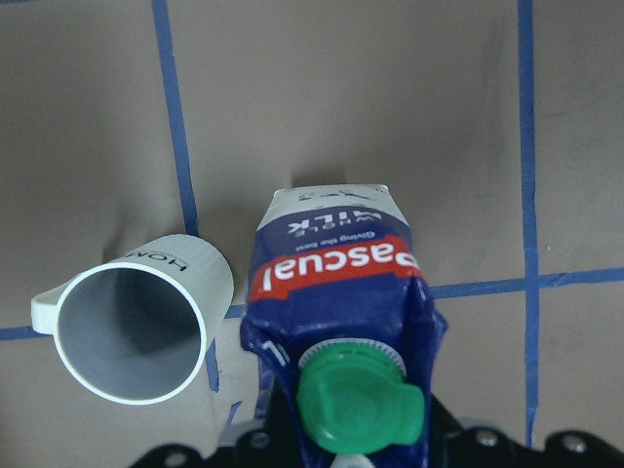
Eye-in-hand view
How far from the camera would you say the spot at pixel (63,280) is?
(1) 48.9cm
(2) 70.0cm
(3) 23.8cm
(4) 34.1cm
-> 4
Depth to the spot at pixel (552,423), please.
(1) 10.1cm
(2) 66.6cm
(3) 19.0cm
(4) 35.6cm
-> 4
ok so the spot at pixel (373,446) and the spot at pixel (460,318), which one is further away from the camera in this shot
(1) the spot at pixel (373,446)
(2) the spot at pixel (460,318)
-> 2
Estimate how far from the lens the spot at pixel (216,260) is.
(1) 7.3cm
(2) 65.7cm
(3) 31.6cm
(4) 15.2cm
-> 3
